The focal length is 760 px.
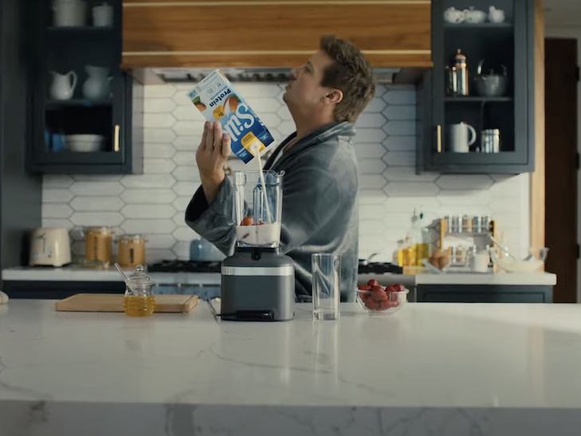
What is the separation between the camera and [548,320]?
182 cm

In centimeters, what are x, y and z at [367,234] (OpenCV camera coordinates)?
(44, 10, 437)

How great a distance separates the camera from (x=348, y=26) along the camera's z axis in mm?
3905

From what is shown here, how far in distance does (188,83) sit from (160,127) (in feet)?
0.99

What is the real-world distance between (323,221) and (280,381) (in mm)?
937

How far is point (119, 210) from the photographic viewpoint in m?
4.40

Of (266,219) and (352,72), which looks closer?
(266,219)

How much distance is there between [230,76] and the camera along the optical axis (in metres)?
4.19

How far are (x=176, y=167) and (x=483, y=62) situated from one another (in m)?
1.83

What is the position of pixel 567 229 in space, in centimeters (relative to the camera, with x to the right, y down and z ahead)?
(200, 9, 551)

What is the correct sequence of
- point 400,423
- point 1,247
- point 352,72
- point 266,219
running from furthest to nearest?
point 1,247
point 352,72
point 266,219
point 400,423

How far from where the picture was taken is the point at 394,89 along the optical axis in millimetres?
4356

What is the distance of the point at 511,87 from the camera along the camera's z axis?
408 cm

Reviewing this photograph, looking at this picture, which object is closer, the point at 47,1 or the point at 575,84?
the point at 47,1

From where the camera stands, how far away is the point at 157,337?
1.50 meters

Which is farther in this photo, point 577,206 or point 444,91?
point 577,206

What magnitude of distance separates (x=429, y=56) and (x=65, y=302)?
2594 mm

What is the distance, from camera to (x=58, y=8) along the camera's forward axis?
4105 millimetres

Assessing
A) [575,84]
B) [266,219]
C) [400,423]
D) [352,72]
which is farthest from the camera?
[575,84]

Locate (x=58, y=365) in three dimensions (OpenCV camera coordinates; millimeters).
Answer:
(-376, 239, 1217)

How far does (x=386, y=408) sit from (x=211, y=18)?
10.6 feet

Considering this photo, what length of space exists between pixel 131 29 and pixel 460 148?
1839 millimetres

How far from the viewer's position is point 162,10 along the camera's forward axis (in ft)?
12.9
